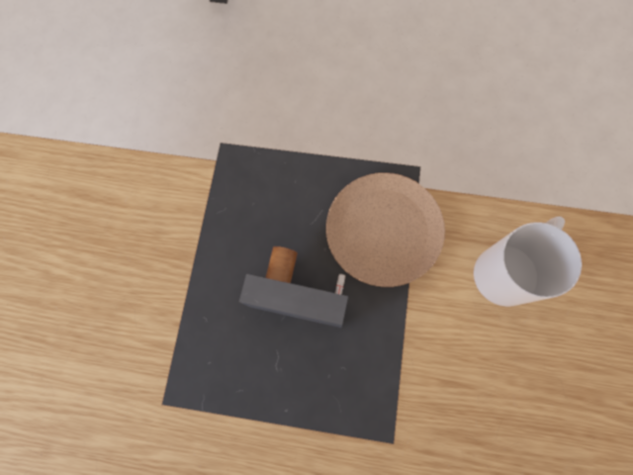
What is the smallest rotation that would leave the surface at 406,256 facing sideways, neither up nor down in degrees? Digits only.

90

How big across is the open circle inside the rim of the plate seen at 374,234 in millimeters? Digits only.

165

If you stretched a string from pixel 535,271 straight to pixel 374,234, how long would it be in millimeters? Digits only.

228

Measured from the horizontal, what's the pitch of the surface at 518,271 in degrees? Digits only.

0

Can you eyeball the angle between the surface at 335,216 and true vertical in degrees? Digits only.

58

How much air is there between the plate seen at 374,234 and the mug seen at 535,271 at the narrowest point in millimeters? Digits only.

53

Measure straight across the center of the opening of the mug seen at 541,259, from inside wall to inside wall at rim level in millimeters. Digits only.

86

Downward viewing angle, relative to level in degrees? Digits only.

75

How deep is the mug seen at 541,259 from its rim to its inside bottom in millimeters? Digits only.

106

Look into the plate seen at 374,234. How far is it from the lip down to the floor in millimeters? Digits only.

13

